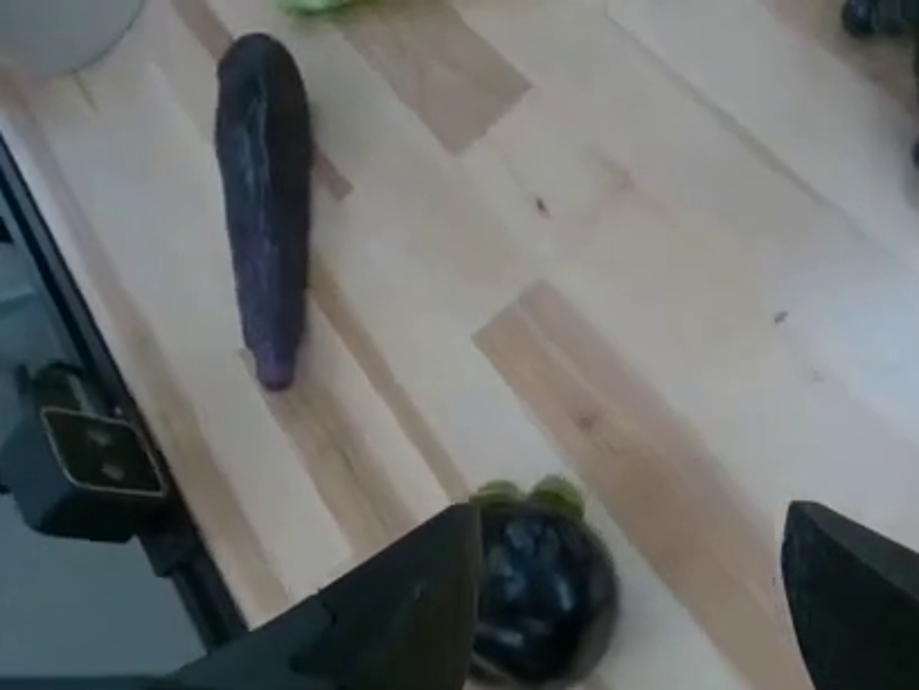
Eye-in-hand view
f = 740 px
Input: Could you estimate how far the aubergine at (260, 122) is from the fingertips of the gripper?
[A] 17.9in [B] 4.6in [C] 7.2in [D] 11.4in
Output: D
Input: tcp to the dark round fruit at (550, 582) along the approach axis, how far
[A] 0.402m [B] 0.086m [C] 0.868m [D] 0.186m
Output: B
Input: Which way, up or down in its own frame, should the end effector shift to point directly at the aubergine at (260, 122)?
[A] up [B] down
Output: A
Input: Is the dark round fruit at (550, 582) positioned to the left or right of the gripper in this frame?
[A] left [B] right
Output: A
